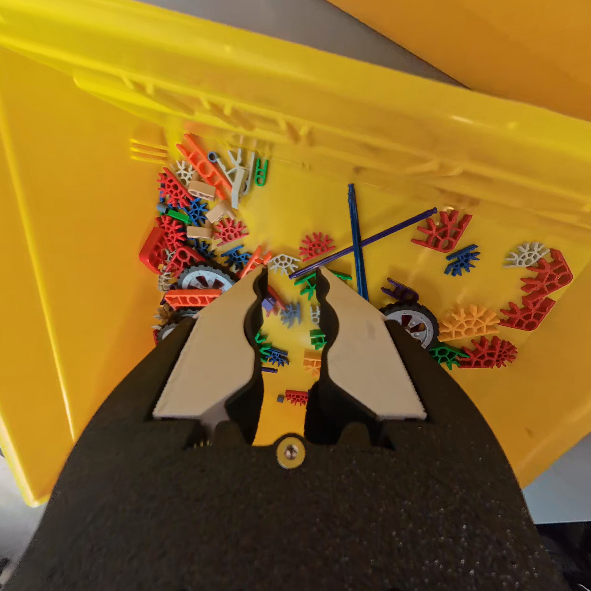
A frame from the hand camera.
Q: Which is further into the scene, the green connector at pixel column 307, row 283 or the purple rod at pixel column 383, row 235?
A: The green connector
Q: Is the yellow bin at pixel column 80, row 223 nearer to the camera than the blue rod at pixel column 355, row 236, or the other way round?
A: The yellow bin
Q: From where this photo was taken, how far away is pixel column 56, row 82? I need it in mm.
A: 88 mm
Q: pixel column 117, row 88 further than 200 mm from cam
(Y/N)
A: N
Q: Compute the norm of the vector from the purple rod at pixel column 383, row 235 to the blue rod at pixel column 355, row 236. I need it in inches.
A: 0.7 in
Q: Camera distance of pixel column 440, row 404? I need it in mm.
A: 66 mm
